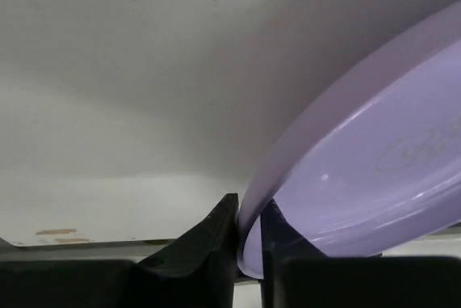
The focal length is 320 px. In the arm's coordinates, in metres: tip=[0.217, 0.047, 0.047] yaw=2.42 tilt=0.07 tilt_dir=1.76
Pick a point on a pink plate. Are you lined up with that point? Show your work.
Pink plate: at (402, 150)
Going straight down, the gripper lands at: (245, 147)
Error right in the image: about 0.080 m
Error up in the image: about 0.005 m
Image right, in the arm's axes = (cos(yaw), sin(yaw)) = (cos(2.42), sin(2.42)) = (-0.751, 0.661)
Image up, in the arm's axes = (-sin(yaw), cos(yaw)) = (-0.661, -0.751)
Move = error right * image right + error up * image up = 0.080 * (-0.751, 0.661) + 0.005 * (-0.661, -0.751) = (-0.063, 0.049) m
New position = tip + move = (0.217, 0.047) + (-0.063, 0.049) = (0.154, 0.096) m
Length of the move = sqrt((-0.063)^2 + 0.049^2) = 0.080 m
Lined up (within 0.02 m)? 0.080 >= 0.02, so no
